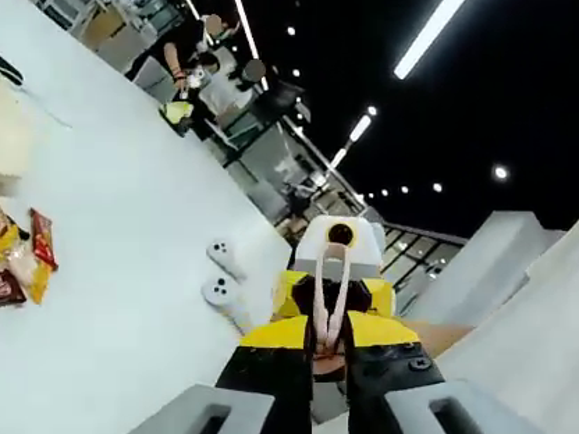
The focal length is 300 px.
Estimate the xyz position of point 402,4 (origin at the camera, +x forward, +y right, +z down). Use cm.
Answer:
(219.2, 108.6, -207.7)

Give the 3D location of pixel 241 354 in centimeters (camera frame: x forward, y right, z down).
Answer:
(8.4, -1.6, 4.3)

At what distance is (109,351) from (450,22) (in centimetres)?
235.6

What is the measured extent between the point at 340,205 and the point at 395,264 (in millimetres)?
1616

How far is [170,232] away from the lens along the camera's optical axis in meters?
0.617

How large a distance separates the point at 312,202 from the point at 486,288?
13.355ft

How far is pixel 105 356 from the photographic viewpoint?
0.798 feet

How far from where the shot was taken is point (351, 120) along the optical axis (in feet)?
16.833

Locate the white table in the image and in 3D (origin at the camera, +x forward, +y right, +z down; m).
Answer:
(81, 298), at (0.271, -0.243, 0.102)

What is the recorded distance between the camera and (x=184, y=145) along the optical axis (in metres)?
1.397

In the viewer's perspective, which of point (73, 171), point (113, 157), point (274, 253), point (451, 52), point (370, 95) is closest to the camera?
point (73, 171)

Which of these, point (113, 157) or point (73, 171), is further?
point (113, 157)

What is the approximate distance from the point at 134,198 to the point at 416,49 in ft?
7.796

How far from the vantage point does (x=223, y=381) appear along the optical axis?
0.230ft

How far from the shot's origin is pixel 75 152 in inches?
17.37

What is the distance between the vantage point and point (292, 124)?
19.092ft

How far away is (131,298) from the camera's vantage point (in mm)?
357

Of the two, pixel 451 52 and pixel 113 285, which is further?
pixel 451 52
